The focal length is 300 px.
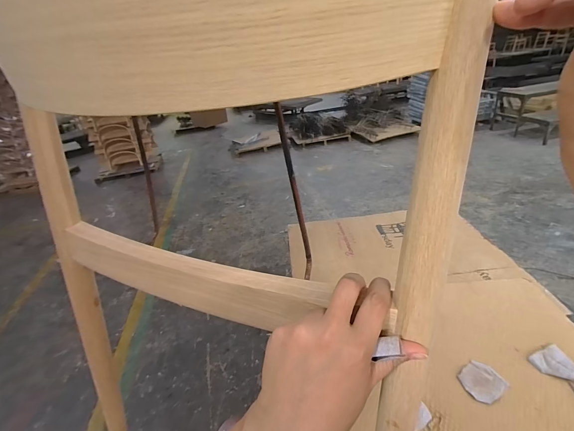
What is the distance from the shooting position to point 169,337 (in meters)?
2.000

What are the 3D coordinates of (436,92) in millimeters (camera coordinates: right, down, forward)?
(100, -82, 198)

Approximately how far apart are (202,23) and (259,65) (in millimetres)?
37

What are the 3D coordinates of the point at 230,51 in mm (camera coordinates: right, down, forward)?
(-33, -96, 174)

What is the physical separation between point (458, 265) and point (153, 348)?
1858 mm

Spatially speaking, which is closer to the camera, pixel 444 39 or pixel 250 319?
pixel 444 39

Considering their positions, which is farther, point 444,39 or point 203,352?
point 203,352

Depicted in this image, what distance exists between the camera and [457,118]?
0.644 ft

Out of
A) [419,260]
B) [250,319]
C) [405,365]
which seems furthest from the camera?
[250,319]

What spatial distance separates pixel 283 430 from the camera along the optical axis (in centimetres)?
21.8

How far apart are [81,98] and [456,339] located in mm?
1251

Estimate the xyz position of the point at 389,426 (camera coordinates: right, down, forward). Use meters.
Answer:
(0.100, 0.206, 0.291)

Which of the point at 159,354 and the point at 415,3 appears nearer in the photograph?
the point at 415,3

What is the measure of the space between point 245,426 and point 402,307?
0.519 feet

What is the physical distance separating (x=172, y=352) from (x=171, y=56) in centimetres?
206.9

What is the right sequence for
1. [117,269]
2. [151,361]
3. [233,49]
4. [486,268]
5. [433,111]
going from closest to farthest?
[233,49] → [433,111] → [117,269] → [486,268] → [151,361]

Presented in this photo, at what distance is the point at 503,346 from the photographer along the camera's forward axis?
3.329ft

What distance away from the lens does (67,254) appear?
0.425m

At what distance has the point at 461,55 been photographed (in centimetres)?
18.6

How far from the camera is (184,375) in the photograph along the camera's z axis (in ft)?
5.685

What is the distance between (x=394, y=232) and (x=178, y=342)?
1.522 m

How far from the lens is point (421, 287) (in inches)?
9.37

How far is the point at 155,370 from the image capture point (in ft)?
5.900
